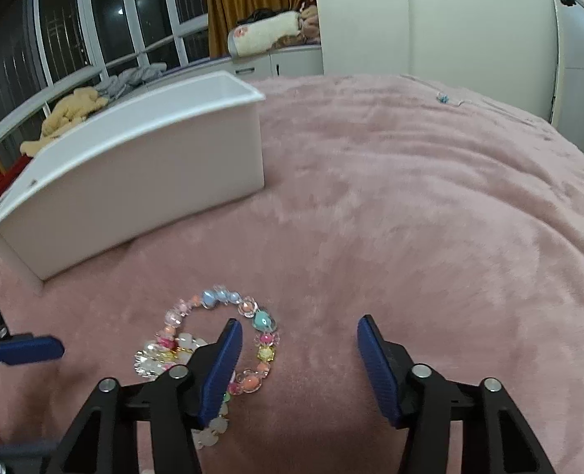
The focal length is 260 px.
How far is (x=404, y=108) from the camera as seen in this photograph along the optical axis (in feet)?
1.07

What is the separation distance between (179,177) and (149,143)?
0.139ft

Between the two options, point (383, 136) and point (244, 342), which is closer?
point (244, 342)

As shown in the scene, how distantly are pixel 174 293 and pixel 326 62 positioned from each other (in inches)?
45.61

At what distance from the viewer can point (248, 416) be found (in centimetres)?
11.0

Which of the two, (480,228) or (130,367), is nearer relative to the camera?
(130,367)

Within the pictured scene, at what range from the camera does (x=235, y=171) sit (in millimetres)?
214

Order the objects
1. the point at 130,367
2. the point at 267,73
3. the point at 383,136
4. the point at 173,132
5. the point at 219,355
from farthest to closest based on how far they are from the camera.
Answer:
the point at 267,73
the point at 383,136
the point at 173,132
the point at 130,367
the point at 219,355

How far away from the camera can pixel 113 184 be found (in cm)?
16.5

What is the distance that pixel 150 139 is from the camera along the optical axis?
156 mm

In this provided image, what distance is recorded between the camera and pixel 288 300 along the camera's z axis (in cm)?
15.4

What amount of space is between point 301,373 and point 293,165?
20.1 cm

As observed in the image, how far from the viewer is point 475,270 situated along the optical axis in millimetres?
140

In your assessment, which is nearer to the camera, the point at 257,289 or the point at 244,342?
the point at 244,342

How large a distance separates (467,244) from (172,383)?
197 millimetres

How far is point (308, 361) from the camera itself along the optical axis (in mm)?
126

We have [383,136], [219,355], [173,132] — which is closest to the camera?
[219,355]

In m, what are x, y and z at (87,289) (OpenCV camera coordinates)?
(-0.192, 0.044, 0.177)

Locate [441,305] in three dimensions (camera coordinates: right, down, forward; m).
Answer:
(0.090, 0.040, 0.130)

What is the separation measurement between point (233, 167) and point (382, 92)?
337mm

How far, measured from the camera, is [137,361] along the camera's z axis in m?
0.13

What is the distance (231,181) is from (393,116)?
0.25 m

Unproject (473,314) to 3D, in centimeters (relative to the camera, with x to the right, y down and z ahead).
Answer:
(11.0, 4.5, 12.0)
